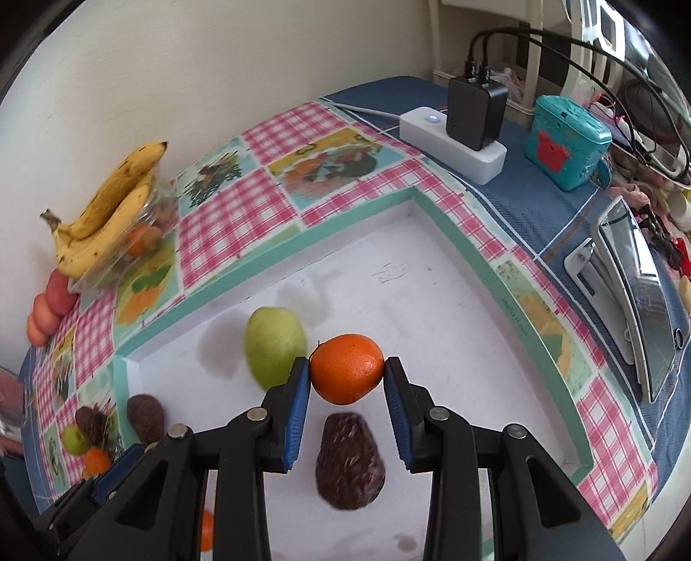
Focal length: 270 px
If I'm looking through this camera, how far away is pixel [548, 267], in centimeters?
16.4 centimeters
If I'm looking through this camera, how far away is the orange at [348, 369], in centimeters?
10.7 centimeters
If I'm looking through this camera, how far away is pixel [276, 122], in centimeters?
31.8 centimeters
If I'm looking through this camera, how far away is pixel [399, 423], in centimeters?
7.9 centimeters
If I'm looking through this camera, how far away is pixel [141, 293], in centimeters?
22.4 centimeters
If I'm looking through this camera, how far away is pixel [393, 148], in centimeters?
23.6 centimeters
